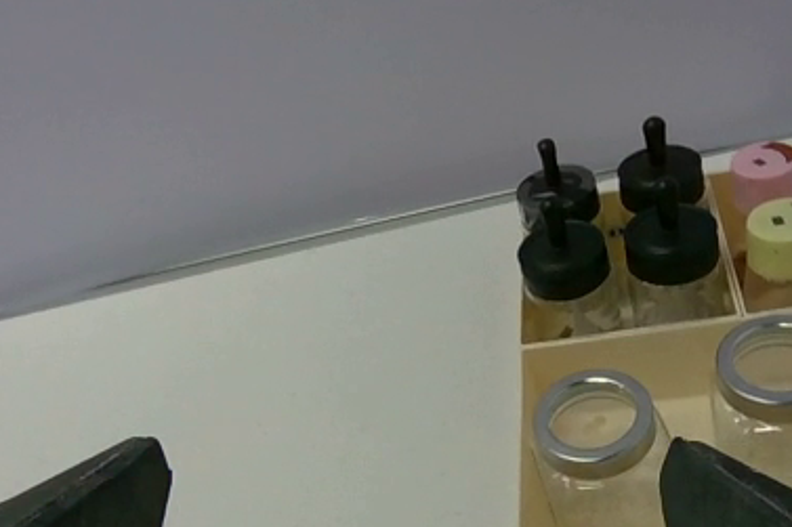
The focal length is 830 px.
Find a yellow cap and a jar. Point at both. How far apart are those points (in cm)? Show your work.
Yellow cap: pixel (786, 227), depth ≈ 52.2 cm
Jar: pixel (782, 395), depth ≈ 43.5 cm
Offset in the image plane ≈ 10.9 cm
Depth offset = 52.2 - 43.5 = 8.7 cm
Distance = sqrt(offset in the image plane^2 + depth offset^2) = sqrt(10.9^2 + 8.7^2) = 13.9 cm
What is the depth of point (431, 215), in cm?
87.4
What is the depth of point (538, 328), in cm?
60.6
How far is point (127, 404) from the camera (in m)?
0.78
